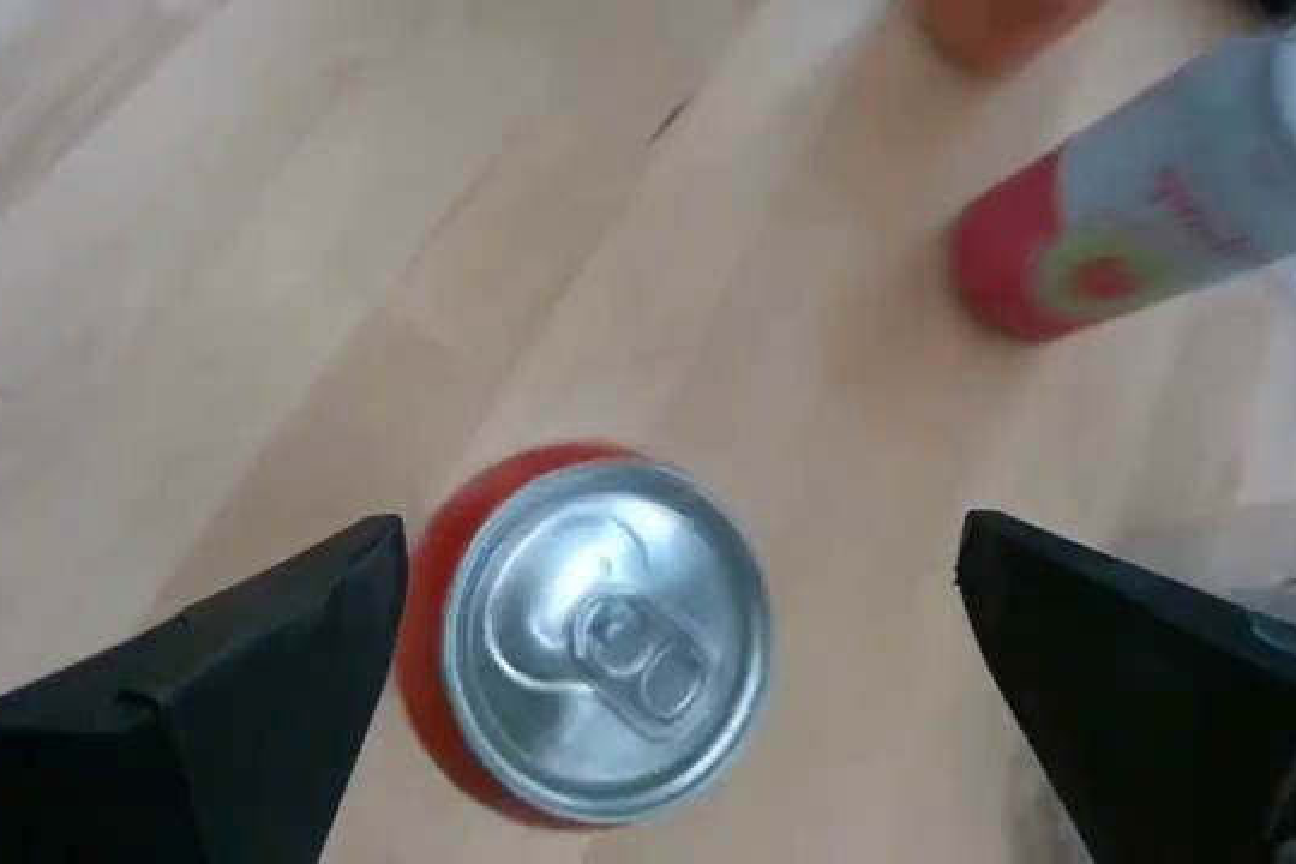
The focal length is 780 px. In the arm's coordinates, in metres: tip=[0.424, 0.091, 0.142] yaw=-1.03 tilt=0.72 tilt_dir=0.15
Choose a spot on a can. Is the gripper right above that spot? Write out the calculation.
Can: pixel (1222, 176)
Where the gripper would land: (505, 614)
Gap right in the image ≈ 0.176 m
Gap up in the image ≈ 0.116 m
Image right, in the arm's axes = (cos(yaw), sin(yaw)) = (cos(-1.03), sin(-1.03)) = (0.515, -0.857)
Image up, in the arm's axes = (-sin(yaw), cos(yaw)) = (0.857, 0.515)
Move = gap right × image right + gap up × image up = 0.176 × (0.515, -0.857) + 0.116 × (0.857, 0.515) = (0.190, -0.091) m
Target = tip + move = (0.424, 0.091) + (0.190, -0.091) = (0.614, 0.000) m
Length of the move = √(0.190² + (-0.091)²) = 0.211 m
Lined up (within 0.02 m)? 0.211 ≥ 0.02, so no
